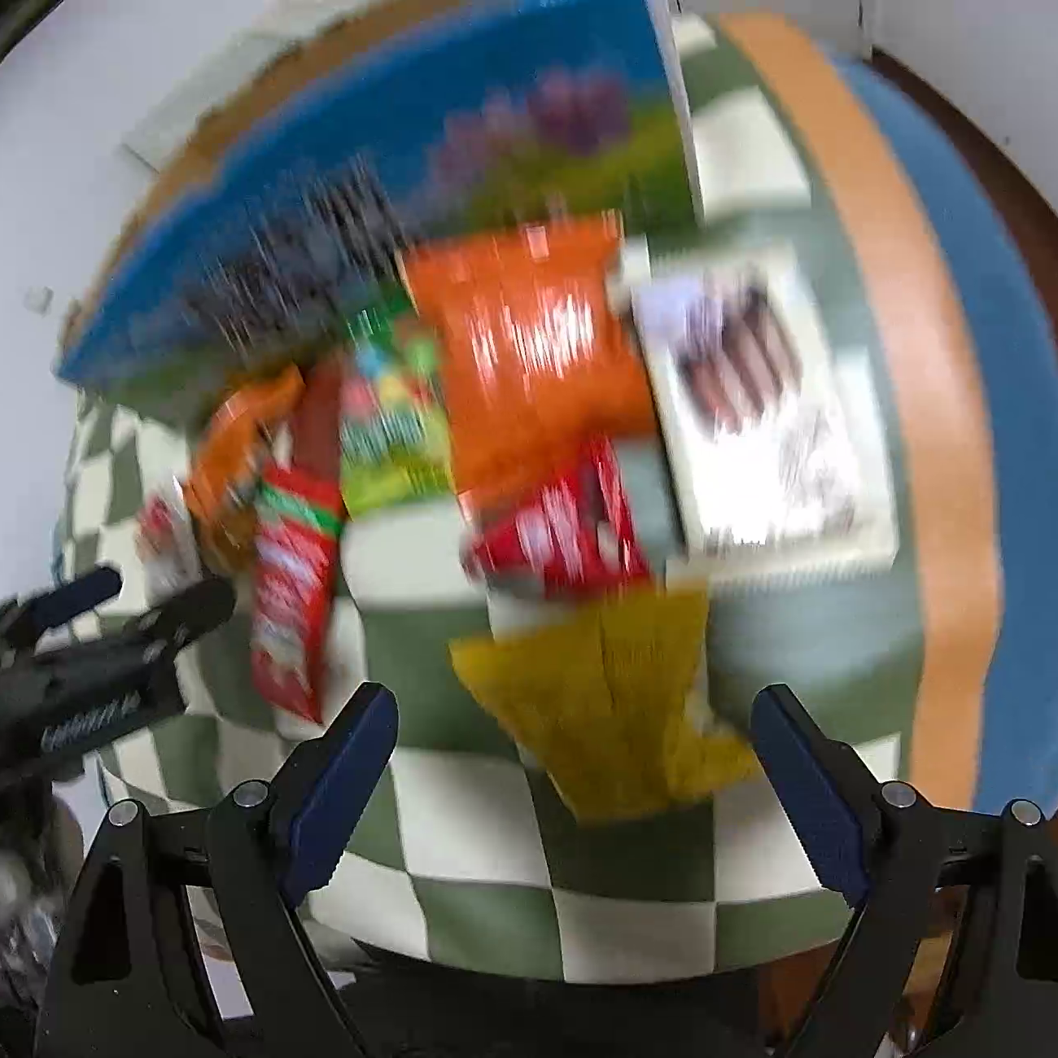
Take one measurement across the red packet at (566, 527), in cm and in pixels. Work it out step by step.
Actual size ≈ 6.5 cm
Opposite edges: (465, 559), (629, 508)
Apparent size = √((629 − 465)² + (559 − 508)²) = 172 px
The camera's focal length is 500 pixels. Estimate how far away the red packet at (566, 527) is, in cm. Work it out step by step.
Distance = focal length × actual size / apparent size = 500 × 6.5 / 172 = 18.9 cm
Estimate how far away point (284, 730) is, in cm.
23.8
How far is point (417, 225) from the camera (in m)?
0.169
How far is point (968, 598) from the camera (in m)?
0.146
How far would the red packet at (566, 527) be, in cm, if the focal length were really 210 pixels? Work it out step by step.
Distance = focal length × actual size / apparent size = 210 × 6.5 / 172 = 7.9 cm
